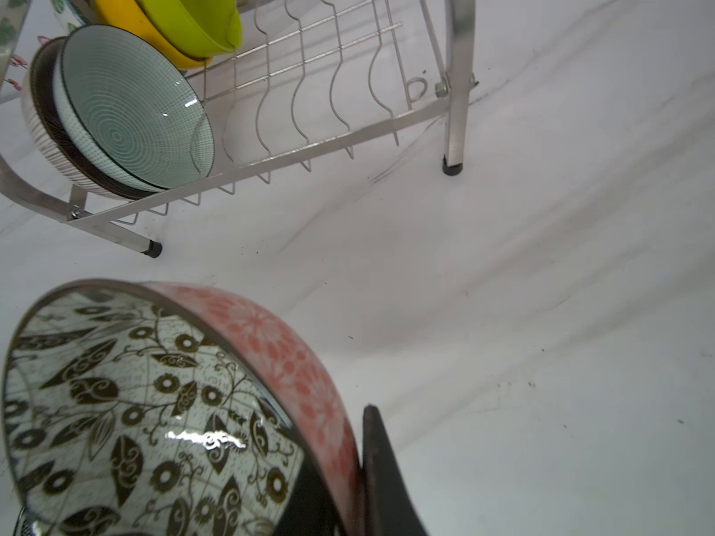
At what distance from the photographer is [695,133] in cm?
21.4

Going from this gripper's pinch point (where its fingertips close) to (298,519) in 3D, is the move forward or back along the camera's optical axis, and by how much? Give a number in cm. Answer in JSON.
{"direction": "back", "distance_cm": 3.8}

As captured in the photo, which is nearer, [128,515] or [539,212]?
[128,515]

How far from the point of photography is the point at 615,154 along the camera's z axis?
8.80 inches

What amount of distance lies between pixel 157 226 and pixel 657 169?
0.44m

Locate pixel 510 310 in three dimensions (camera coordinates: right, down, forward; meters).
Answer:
(0.107, 0.027, 0.217)

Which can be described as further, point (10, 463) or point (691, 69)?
point (691, 69)

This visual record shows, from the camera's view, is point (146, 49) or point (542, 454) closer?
point (542, 454)

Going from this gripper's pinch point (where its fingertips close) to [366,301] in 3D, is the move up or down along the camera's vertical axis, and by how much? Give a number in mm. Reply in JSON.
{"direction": "up", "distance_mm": 22}

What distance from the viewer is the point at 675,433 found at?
182mm

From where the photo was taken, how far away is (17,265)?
1.194ft

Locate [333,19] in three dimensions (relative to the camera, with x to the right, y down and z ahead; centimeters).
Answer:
(-2.8, -26.3, 32.6)

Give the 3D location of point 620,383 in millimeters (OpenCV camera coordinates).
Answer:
(159, 65, 193)

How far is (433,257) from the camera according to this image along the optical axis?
0.782 ft

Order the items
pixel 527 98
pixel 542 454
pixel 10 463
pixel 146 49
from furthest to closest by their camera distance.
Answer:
pixel 527 98
pixel 146 49
pixel 542 454
pixel 10 463

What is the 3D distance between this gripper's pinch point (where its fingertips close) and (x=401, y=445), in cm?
14.0

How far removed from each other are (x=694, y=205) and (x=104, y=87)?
1.336ft

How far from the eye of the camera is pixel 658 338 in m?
0.19

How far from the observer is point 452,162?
23.6 centimetres

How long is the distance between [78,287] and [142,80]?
0.23m

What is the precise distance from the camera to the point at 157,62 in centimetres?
22.7

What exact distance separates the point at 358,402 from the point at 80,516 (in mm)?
157

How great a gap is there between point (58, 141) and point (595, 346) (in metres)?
0.36

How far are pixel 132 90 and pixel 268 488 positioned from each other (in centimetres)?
27.0

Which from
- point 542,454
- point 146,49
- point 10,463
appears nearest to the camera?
point 10,463

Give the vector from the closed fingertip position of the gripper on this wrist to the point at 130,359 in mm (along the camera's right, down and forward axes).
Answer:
(-77, -15, 11)

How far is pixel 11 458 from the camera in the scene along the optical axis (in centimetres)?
9.3
